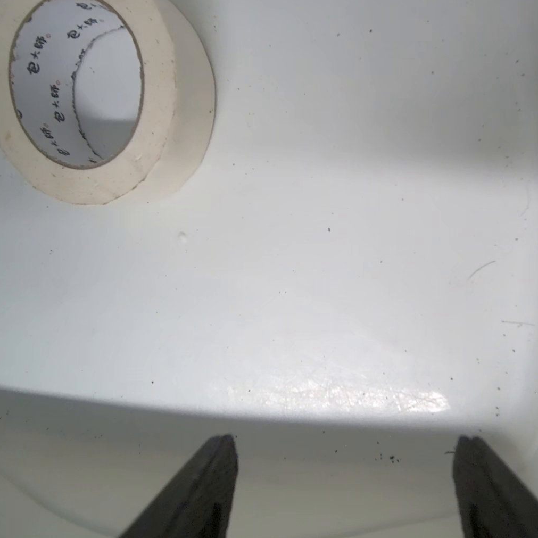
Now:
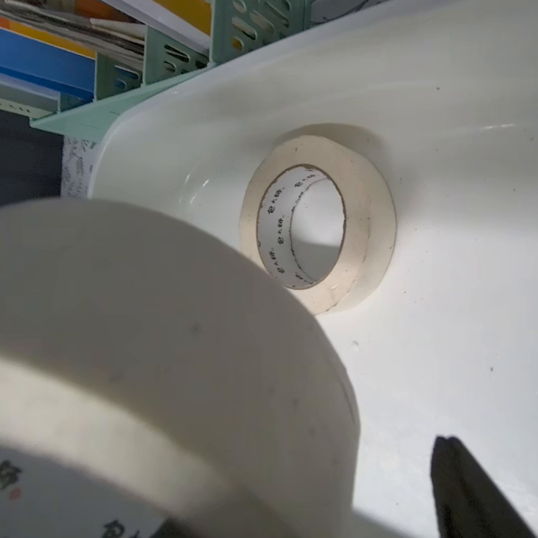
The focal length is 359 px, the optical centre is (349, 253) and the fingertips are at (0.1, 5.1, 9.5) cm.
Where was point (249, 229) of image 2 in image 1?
out of view
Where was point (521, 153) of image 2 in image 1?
out of view
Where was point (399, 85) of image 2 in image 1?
out of view
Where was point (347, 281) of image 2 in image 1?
[155, 146]
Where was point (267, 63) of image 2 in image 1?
out of view
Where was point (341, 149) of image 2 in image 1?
out of view
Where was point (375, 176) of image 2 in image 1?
[180, 19]
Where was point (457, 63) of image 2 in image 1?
out of view
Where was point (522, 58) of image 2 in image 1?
out of view
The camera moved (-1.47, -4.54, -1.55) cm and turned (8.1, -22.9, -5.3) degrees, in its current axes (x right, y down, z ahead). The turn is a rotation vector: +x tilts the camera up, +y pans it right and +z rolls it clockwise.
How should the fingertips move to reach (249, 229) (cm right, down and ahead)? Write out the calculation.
In image 1: out of view, so can't triangulate
Estimated depth: about 29.0 cm
Right of the camera = (x - centre x) * depth / focal length = (249 - 349) * 29.0 / 359 = -8.1 cm
Down from the camera = (y - centre y) * depth / focal length = (229 - 253) * 29.0 / 359 = -1.9 cm
From the fingertips = (right, down, depth) - fingertips = (-8.1, -1.9, 29.0) - (0.1, 5.1, 9.5) = (-8.2, -7.0, 19.5) cm
Between the fingers? no
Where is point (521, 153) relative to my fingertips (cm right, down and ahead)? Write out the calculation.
In image 1: out of view, so can't triangulate
Estimated depth: about 20.6 cm
Right of the camera: about 9.9 cm
Down from the camera: about -5.3 cm
From the fingertips = (right, down, depth) - fingertips = (9.9, -5.3, 20.6) - (0.1, 5.1, 9.5) = (9.8, -10.4, 11.1) cm
Between the fingers? no
